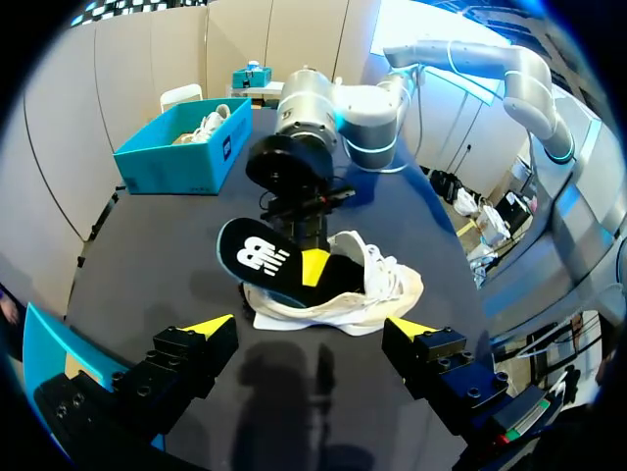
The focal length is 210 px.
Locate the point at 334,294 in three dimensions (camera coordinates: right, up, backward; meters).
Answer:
(0.027, -0.063, -0.235)

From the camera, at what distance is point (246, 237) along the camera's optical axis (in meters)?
0.17

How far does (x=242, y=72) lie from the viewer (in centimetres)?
123.4

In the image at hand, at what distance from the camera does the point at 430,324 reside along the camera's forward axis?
0.32 metres

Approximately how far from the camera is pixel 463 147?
177.7 cm

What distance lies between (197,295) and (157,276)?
9.9cm

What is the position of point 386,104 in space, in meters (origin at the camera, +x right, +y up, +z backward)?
(0.119, 0.214, -0.259)

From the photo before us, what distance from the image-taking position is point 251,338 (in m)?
0.28

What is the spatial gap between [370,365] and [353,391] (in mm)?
50

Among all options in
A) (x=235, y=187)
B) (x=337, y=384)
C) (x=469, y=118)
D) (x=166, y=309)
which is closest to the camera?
(x=337, y=384)

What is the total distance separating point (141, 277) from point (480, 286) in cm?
126.3

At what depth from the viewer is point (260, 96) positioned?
1.73 m

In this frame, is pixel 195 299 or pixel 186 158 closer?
pixel 195 299

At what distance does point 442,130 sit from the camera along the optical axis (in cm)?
174.2

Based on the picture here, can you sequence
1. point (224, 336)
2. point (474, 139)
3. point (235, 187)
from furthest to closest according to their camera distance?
point (474, 139), point (235, 187), point (224, 336)

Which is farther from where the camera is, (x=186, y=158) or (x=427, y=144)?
(x=427, y=144)

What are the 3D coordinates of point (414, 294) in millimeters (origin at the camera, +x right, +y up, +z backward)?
(166, -87, -294)

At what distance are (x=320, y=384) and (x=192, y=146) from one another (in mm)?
475

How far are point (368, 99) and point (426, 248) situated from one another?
34.8 cm

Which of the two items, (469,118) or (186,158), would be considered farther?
(469,118)

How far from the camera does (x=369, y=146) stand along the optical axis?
0.32m

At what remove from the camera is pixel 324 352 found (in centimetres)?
27.9

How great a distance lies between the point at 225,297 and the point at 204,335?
262 mm
